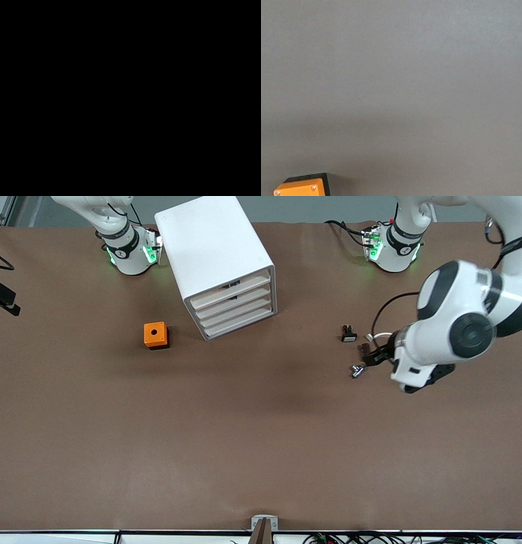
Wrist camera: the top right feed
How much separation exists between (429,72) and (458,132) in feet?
0.382

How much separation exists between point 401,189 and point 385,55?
0.776 ft

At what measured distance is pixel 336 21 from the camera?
60.2 centimetres

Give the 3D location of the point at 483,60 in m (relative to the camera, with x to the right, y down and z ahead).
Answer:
(0.157, -0.064, 0.591)

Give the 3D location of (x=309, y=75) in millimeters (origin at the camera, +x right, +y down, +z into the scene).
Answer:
(-139, -38, 616)

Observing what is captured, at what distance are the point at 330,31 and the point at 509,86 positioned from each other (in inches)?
12.53

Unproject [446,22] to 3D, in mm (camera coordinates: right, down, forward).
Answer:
(93, -127, 589)

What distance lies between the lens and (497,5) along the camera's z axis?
57.9 cm

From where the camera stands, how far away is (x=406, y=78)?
1.984 ft

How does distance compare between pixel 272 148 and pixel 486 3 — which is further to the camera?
pixel 272 148

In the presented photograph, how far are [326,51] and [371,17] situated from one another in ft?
0.315

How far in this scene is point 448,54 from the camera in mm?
595

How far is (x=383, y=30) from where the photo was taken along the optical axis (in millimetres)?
598

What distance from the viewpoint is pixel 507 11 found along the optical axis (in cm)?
57.9

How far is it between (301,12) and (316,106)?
0.161 metres

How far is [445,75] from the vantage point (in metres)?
0.599

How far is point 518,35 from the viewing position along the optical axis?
0.582 meters

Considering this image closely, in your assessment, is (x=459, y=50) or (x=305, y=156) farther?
(x=305, y=156)

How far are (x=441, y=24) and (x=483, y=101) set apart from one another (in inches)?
5.90

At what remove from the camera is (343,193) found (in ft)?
2.089
